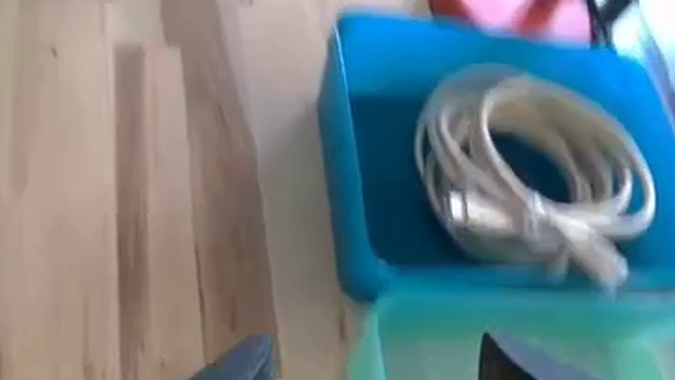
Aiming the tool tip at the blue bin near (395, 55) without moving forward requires 3.5 centimeters right and 3.8 centimeters up.
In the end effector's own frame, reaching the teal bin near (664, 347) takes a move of 22.3 centimeters right, 15.2 centimeters down and 27.4 centimeters forward.
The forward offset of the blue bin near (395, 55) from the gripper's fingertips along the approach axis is 33.8 centimeters.
